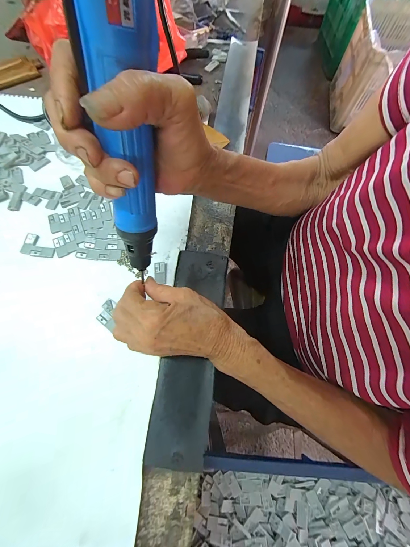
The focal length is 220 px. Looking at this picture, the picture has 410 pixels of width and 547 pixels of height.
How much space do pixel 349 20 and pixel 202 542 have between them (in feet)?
6.999

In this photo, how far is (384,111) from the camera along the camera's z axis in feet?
0.621

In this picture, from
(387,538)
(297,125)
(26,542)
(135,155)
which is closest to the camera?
(135,155)

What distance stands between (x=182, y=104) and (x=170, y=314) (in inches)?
5.56

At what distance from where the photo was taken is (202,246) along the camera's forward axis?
28.9 centimetres

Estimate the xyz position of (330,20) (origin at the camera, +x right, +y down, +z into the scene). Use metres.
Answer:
(0.774, -1.562, 1.389)

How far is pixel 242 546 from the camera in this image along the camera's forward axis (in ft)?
0.946

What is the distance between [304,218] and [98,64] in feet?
0.810

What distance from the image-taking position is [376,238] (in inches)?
7.38

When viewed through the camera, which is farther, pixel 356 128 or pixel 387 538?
pixel 387 538

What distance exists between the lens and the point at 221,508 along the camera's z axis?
30.5 cm

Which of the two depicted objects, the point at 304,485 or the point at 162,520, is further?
the point at 304,485

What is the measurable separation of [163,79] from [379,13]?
1.755 m

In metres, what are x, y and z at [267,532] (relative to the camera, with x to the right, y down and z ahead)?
(0.082, 0.338, 0.294)

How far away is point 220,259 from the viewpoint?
10.67 inches

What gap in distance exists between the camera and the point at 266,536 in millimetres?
291

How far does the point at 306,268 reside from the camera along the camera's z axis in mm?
266

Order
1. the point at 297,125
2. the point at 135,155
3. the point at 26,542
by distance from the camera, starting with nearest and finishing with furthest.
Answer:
1. the point at 135,155
2. the point at 26,542
3. the point at 297,125

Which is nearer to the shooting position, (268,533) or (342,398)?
(342,398)

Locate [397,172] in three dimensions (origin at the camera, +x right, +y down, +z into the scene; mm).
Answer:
(145, -76, 169)

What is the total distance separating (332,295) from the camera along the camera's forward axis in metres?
0.228

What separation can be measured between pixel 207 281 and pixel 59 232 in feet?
0.684

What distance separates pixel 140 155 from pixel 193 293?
0.120m
